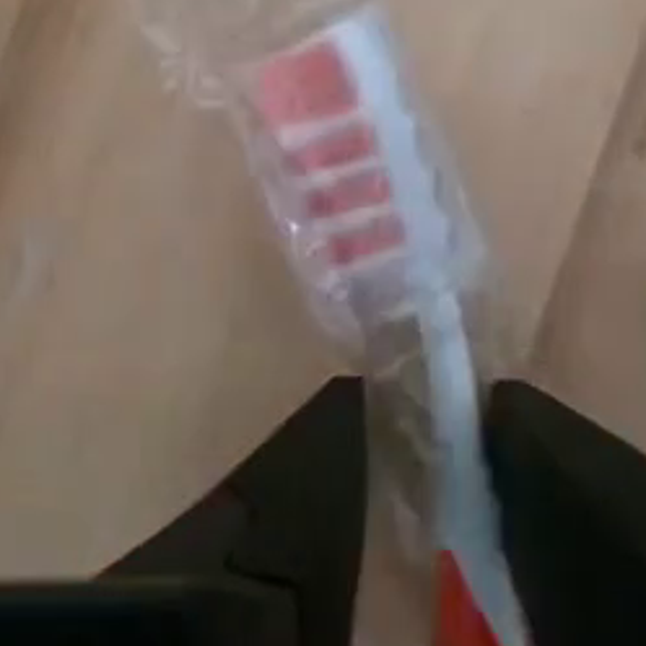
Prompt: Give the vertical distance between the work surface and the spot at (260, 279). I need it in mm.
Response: 0 mm.

